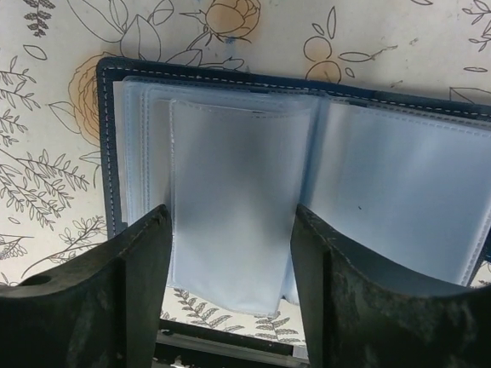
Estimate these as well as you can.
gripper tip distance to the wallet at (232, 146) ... 0.03 metres
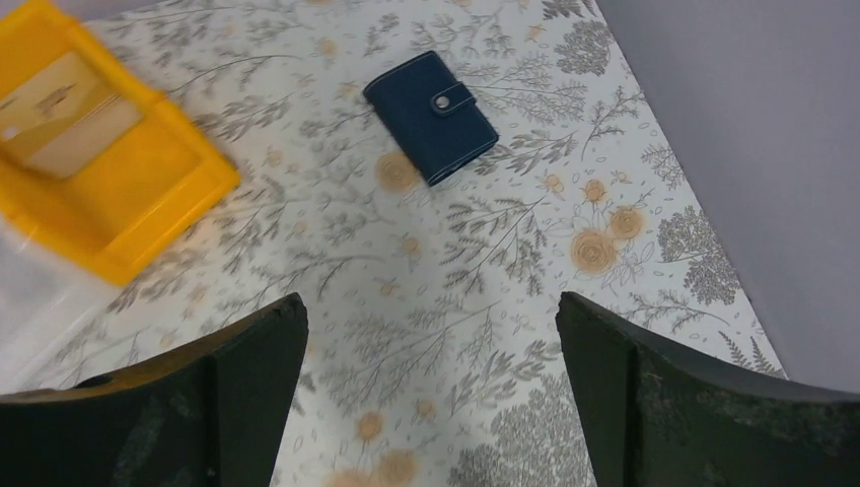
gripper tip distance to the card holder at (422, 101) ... 0.27 metres
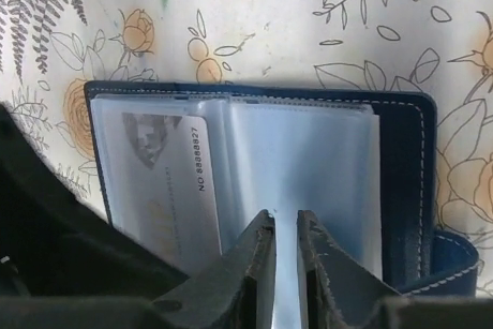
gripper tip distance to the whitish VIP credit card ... 0.06 metres
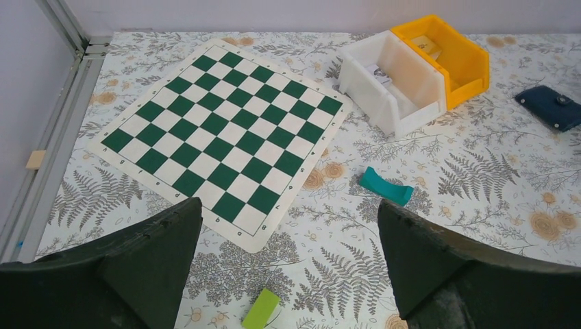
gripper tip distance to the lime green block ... 0.26 metres
